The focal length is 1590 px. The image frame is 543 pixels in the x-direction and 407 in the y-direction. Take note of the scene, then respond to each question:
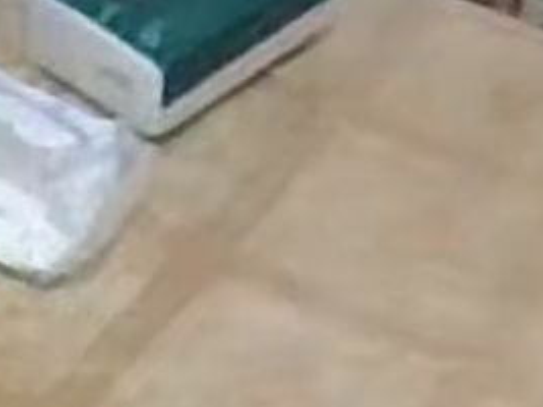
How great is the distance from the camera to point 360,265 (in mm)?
647

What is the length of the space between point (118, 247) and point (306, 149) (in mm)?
103

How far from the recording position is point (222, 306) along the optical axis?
638 millimetres

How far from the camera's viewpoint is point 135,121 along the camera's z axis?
696 millimetres

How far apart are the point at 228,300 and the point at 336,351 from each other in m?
0.051

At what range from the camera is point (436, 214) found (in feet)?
2.197

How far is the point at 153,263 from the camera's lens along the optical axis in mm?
655

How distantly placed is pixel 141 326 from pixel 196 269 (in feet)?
0.121

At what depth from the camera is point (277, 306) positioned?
635mm

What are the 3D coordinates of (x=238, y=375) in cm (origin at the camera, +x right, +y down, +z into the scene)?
(-1.3, 6.6, 61.2)

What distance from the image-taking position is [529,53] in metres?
0.788

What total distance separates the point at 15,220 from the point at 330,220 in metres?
0.132

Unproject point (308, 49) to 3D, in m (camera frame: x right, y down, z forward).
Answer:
(0.017, -0.073, 0.750)

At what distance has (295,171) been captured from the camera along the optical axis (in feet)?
2.305

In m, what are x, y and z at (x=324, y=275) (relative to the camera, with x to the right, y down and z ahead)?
(0.021, 0.029, 0.645)

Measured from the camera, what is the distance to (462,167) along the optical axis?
69.9cm
